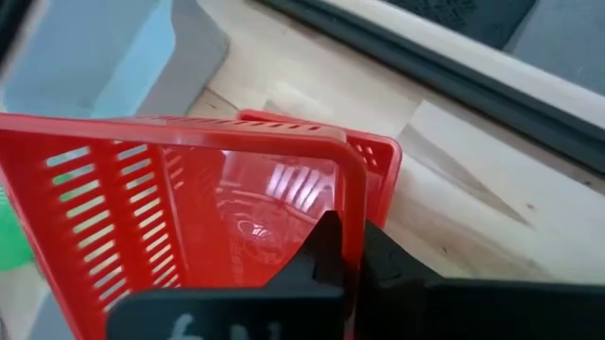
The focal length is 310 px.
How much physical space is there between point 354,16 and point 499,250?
218mm

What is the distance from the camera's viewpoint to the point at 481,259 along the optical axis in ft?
0.690

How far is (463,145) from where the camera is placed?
22.8cm

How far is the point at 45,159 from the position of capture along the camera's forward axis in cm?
11.7

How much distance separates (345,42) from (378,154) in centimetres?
13.3

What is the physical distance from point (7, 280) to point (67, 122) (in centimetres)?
48.6

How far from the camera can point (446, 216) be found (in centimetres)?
22.2

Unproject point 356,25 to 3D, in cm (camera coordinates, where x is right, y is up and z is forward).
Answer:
(4.5, 12.7, 26.5)

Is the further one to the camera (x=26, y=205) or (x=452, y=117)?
(x=452, y=117)

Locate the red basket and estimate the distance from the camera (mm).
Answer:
[378,156], 187 mm

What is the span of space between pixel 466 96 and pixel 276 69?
0.554 feet

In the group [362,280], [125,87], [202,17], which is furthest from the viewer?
[125,87]

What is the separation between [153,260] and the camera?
0.167 m

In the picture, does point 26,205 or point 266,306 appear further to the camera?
point 26,205

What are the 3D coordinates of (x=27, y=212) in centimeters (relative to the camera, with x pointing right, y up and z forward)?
(-10.4, -1.5, 11.3)

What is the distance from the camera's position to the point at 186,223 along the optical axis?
175 mm

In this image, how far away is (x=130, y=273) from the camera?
0.154 meters

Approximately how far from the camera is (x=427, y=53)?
0.781 ft
